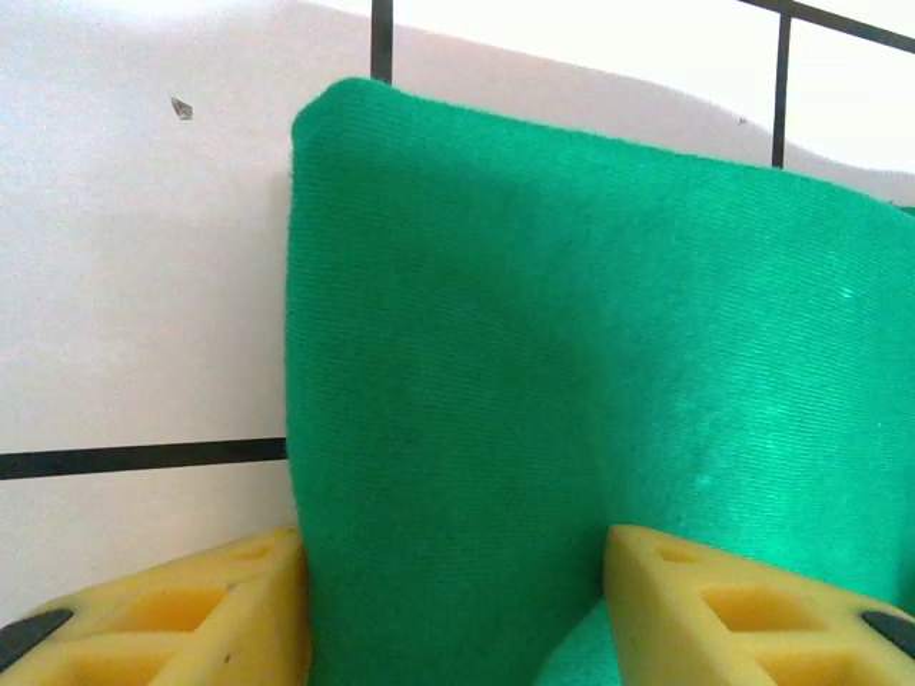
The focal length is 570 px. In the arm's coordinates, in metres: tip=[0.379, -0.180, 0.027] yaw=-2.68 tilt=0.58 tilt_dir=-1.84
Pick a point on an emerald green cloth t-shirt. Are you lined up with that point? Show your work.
Emerald green cloth t-shirt: at (561, 335)
Going straight down, the gripper lands at: (463, 552)
Gap right in the picture ≈ 0.020 m
Gap up in the picture ≈ 0.036 m
Picture right, in the arm's axes = (cos(yaw), sin(yaw)) = (cos(-2.68), sin(-2.68)) = (-0.895, -0.445)
Picture up, in the arm's axes = (-sin(yaw), cos(yaw)) = (0.445, -0.895)
Move = gap right × picture right + gap up × picture up = 0.020 × (-0.895, -0.445) + 0.036 × (0.445, -0.895) = (-0.002, -0.041) m
Goal = tip + move = (0.379, -0.180) + (-0.002, -0.041) = (0.377, -0.221) m
Length of the move = √((-0.002)² + (-0.041)²) = 0.041 m
Lined up (within 0.02 m)? 0.041 ≥ 0.02, so no
